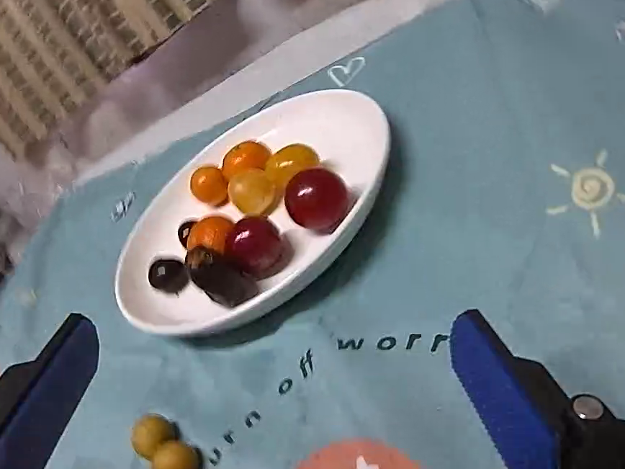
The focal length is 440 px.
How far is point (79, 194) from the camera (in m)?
0.77
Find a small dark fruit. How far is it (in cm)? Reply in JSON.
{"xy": [168, 276], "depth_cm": 33.4}
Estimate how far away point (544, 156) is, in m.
0.20
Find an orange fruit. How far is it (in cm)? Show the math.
Position in the image: (248, 155)
Edges: (221, 165), (268, 149)
Span in pixels = sqrt((268 - 221)^2 + (165 - 149)^2) = 50 px
Physical span: about 4.3 cm
Depth = focal length * physical span / span in pixels = 440 * 4.3 / 50 = 37.8 cm
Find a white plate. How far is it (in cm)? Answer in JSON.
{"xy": [345, 126], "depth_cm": 35.4}
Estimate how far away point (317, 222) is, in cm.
28.0
